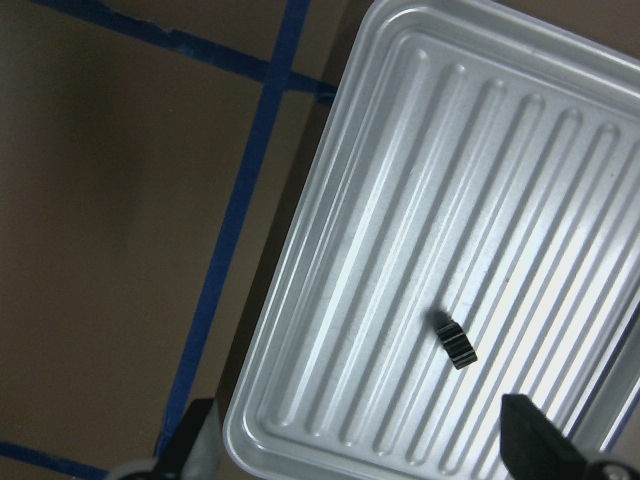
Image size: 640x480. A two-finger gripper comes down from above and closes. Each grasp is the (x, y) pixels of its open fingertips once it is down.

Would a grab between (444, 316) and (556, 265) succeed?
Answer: No

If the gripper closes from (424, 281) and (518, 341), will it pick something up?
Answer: No

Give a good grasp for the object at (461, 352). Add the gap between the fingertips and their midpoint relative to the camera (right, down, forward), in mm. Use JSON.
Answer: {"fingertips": [[423, 354], [484, 325]], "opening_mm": 35, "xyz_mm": [68, 51, 240]}

